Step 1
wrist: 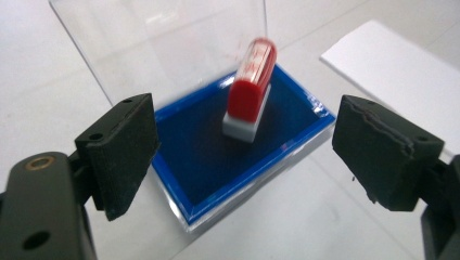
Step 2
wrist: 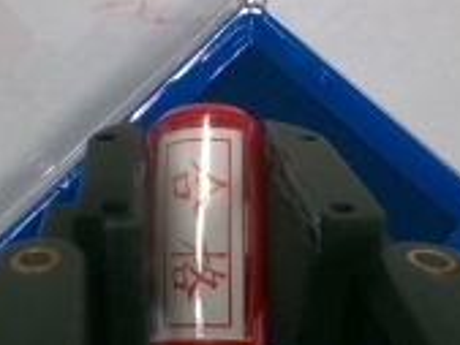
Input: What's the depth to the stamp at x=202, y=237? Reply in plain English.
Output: 10.3 cm.
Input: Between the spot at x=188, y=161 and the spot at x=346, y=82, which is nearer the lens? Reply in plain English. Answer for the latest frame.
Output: The spot at x=188, y=161 is in front.
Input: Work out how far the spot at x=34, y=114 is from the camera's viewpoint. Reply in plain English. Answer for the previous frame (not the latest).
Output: Depth: 18.6 cm.
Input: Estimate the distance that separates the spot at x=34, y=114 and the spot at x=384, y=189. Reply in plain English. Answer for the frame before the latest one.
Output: About 23.5 cm.
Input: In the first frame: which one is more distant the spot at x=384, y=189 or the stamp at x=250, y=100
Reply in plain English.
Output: The more distant is the stamp at x=250, y=100.
